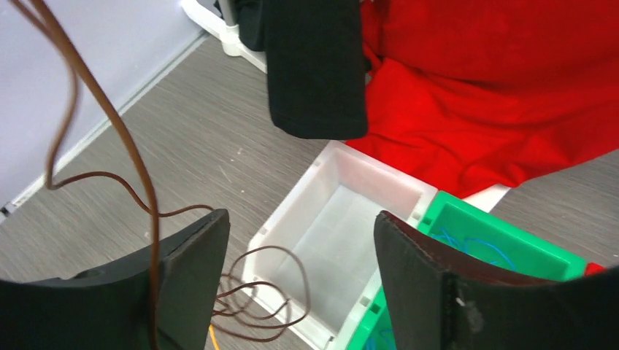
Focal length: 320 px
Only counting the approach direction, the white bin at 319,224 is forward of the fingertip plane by 118 millimeters.
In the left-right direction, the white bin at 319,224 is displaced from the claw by 20 millimeters right.
